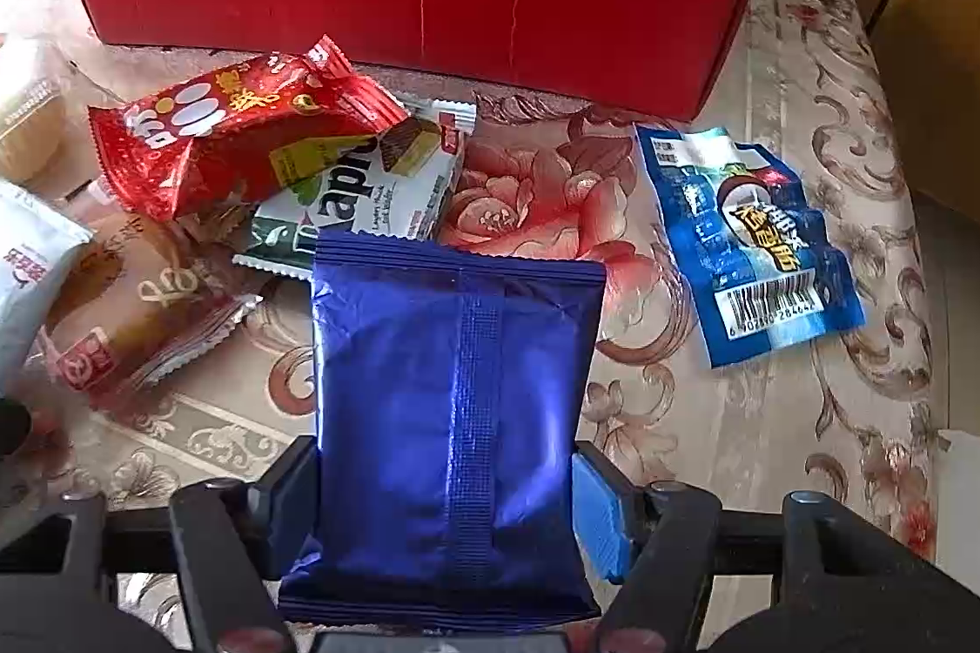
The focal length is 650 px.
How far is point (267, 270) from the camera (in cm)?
20.8
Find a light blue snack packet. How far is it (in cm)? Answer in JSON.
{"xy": [748, 245], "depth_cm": 20.0}
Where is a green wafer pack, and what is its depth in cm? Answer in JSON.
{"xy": [365, 193], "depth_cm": 20.4}
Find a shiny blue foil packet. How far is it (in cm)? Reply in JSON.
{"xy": [453, 410], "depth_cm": 13.4}
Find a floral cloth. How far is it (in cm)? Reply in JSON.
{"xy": [825, 393], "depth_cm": 19.0}
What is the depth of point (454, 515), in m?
0.128
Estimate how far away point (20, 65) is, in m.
0.207
